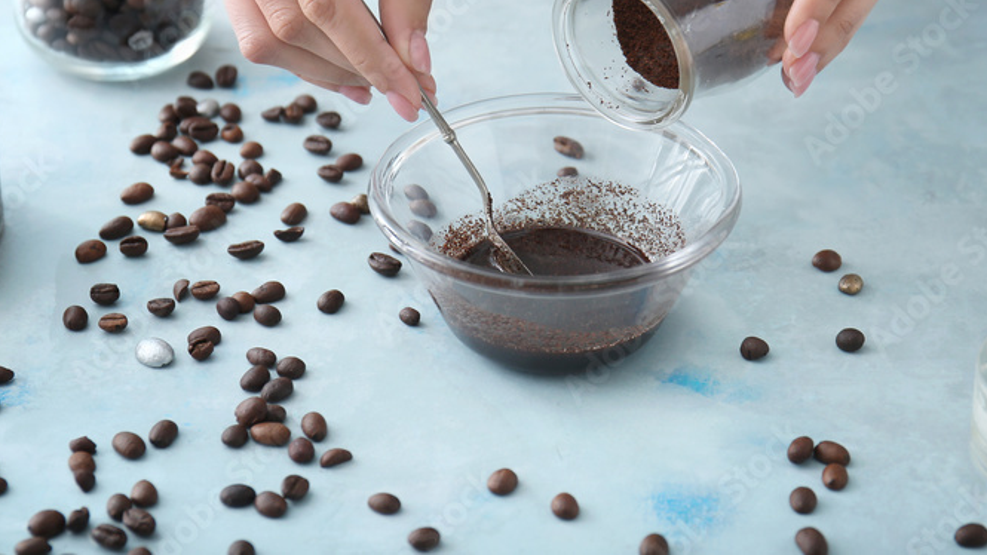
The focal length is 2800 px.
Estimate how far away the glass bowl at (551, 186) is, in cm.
107.4
